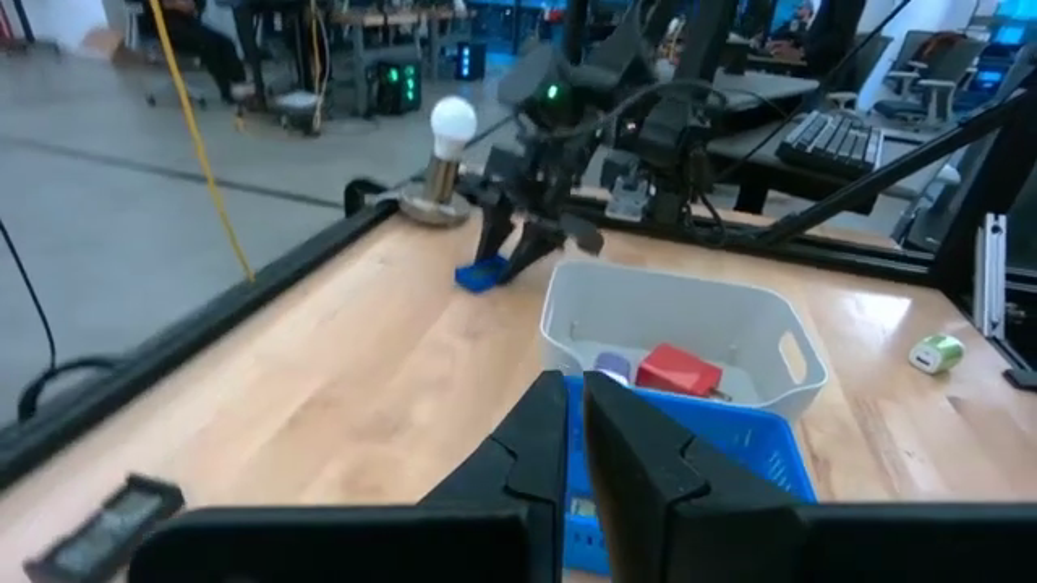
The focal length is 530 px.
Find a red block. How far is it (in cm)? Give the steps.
Pixel: (674, 371)
Edges: (642, 362), (720, 378)
Size in pixels = sqrt((720 - 642)^2 + (378 - 362)^2) = 80 px
Real size: about 6.2 cm
Distance = focal length * real size / size in pixels = 530 * 6.2 / 80 = 41.1 cm
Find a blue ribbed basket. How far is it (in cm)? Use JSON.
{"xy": [751, 434], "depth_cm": 34.3}
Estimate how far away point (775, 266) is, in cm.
68.0
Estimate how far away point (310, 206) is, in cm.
284.1
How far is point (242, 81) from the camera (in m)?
3.992
